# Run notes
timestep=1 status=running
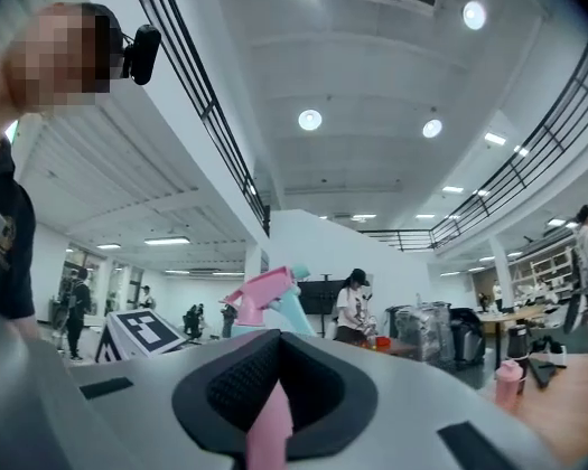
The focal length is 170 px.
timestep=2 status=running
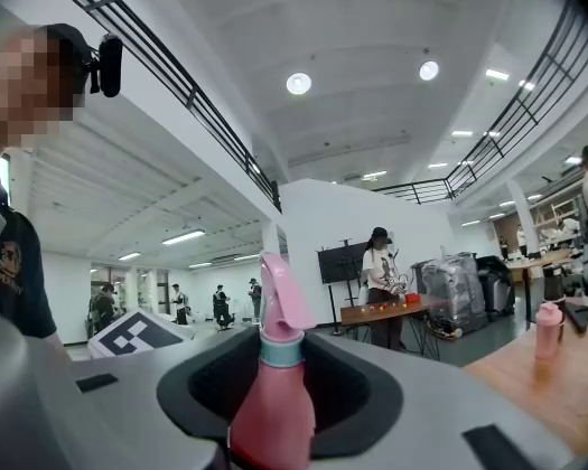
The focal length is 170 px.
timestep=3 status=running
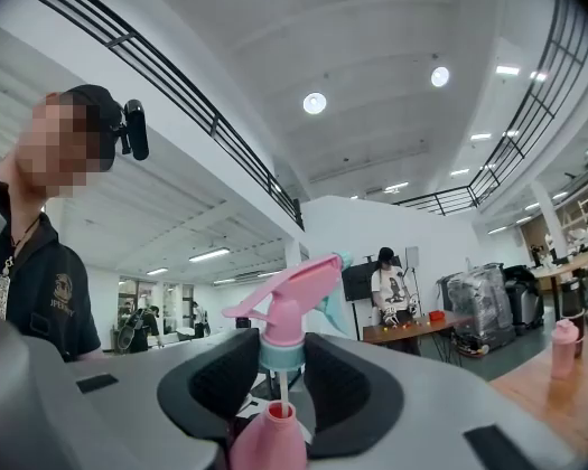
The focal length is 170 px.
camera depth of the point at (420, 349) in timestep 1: 1.55 meters.
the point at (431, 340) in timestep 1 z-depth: 1.55 meters.
